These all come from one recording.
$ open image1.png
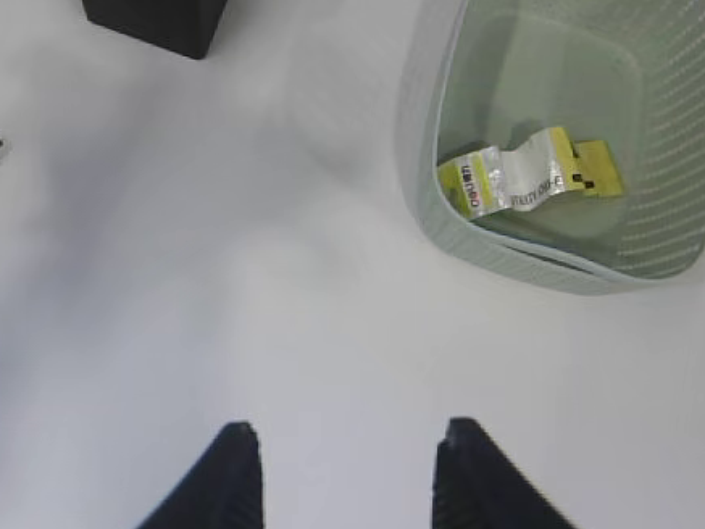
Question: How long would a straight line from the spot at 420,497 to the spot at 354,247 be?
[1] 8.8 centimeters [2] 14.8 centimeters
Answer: [2] 14.8 centimeters

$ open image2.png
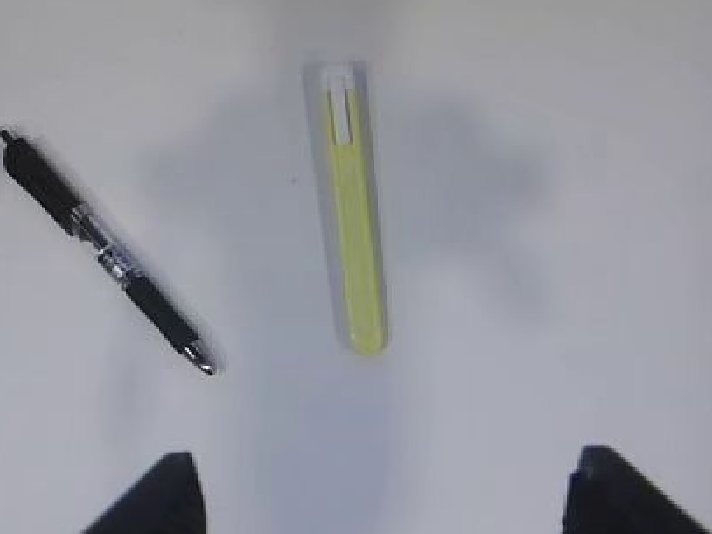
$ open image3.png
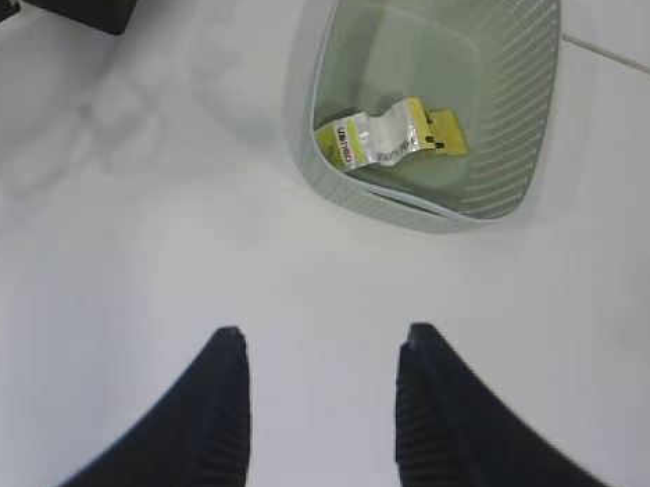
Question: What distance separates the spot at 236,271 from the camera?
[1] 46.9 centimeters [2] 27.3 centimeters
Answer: [1] 46.9 centimeters

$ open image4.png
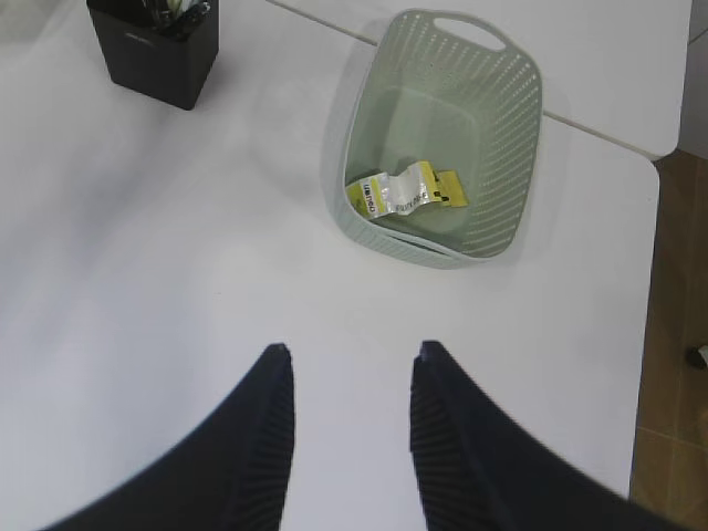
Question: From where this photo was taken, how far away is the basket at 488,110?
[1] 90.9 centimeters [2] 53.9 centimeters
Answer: [2] 53.9 centimeters

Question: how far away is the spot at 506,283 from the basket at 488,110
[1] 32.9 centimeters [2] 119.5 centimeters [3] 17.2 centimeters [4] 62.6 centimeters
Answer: [3] 17.2 centimeters

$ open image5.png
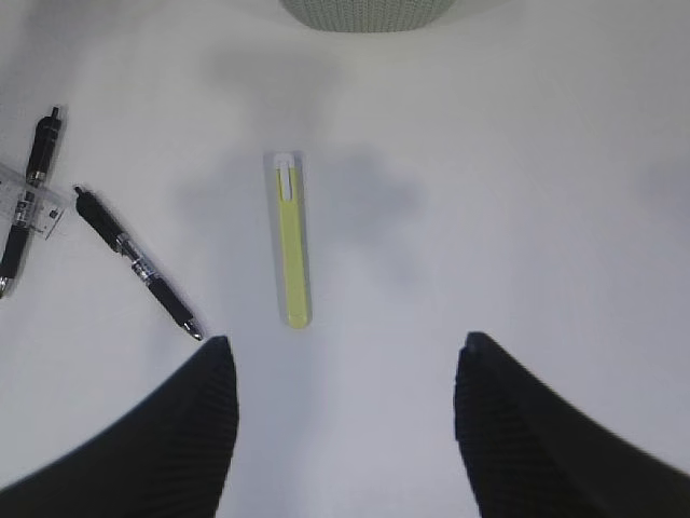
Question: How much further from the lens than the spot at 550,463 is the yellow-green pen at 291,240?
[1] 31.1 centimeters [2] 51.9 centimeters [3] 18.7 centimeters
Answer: [1] 31.1 centimeters

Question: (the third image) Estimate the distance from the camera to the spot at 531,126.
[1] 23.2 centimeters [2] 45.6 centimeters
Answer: [2] 45.6 centimeters

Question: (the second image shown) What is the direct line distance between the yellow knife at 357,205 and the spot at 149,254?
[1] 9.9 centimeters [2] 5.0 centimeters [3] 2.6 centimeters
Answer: [1] 9.9 centimeters

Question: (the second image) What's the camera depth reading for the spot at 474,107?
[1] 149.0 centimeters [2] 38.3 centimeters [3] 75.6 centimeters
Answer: [2] 38.3 centimeters

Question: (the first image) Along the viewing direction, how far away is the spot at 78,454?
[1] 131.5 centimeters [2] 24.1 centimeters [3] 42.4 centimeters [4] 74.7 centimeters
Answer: [3] 42.4 centimeters

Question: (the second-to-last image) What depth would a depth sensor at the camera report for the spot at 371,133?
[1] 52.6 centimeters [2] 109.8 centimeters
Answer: [1] 52.6 centimeters

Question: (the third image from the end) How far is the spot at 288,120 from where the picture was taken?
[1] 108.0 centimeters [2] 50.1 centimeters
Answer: [2] 50.1 centimeters

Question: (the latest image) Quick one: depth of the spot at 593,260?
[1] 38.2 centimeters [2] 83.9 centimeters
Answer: [1] 38.2 centimeters

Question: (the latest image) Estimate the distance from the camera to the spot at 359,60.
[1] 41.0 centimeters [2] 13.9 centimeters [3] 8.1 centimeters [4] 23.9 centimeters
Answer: [1] 41.0 centimeters

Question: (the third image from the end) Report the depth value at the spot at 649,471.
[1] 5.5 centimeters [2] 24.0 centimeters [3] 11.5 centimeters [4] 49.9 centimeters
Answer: [4] 49.9 centimeters

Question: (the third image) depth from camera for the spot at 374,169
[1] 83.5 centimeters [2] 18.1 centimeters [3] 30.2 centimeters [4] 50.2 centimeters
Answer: [4] 50.2 centimeters

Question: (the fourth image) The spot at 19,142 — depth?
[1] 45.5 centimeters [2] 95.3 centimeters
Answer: [1] 45.5 centimeters

